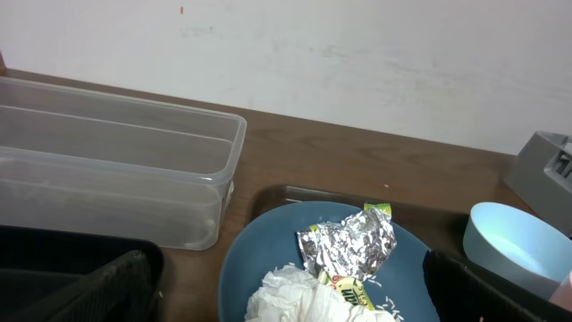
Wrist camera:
To make the centring error on the light blue cup @ <513, 244> worse, should the camera be rotated right or left?
left
Which direction of camera yaw, left or right, would take the light blue cup @ <513, 244> farther from the middle of the image?
left
